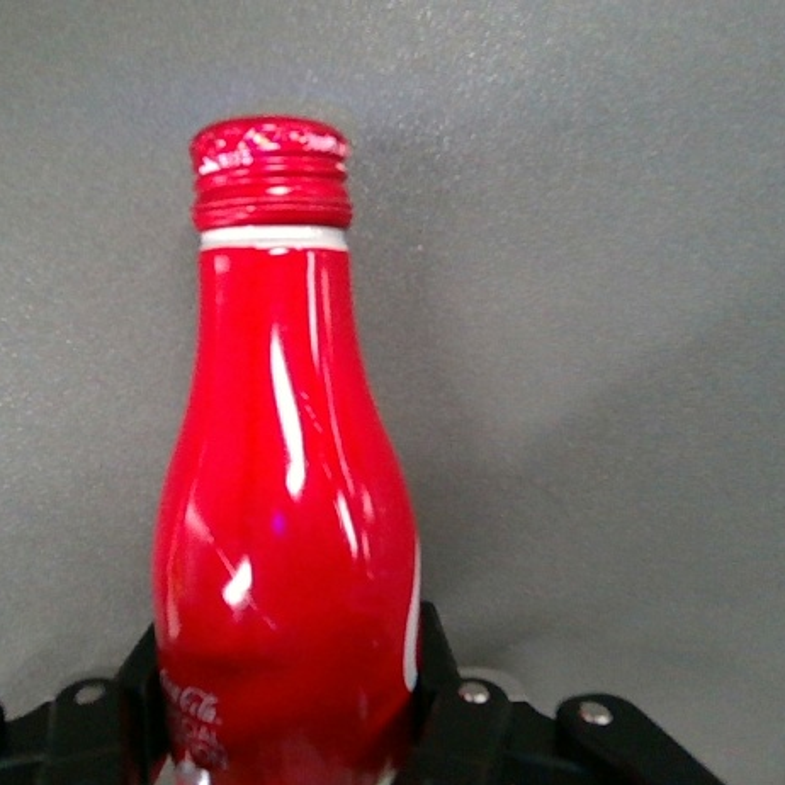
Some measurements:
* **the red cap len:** 2.4 cm
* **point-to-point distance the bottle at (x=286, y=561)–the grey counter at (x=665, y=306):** 10.5 cm
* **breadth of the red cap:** 1.7 cm
